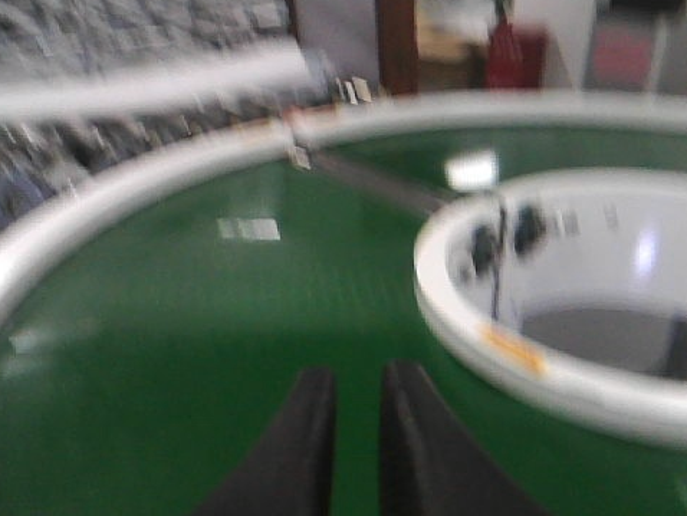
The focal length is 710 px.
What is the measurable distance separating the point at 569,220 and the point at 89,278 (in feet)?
2.411

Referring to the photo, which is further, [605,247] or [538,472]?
[605,247]

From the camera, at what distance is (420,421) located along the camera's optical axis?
19.2 centimetres

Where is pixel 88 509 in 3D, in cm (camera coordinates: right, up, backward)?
(-20.7, -20.4, -59.2)

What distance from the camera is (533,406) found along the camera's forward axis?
0.691 meters

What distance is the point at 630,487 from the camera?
0.602 metres

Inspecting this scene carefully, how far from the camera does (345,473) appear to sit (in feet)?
2.038

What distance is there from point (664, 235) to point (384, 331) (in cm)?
59.4

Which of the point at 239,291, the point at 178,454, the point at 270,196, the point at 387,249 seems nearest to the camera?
the point at 178,454

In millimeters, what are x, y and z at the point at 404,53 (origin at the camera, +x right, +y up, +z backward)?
(176, 590, -2033)

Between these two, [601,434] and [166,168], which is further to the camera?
[166,168]

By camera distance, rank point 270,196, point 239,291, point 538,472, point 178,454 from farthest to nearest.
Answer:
point 270,196, point 239,291, point 178,454, point 538,472

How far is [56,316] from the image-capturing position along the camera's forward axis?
846mm

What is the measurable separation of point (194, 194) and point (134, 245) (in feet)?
0.646

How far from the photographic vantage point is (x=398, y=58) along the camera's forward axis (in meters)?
2.028

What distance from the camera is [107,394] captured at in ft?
2.359

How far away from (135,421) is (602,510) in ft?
1.382

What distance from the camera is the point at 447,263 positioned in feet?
2.888

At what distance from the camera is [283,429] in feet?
0.315

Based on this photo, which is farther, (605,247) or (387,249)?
(605,247)

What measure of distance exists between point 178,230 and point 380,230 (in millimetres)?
299

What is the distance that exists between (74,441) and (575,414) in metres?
0.465

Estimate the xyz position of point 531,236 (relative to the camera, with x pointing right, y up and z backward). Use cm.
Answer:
(29.9, 3.4, -112.7)
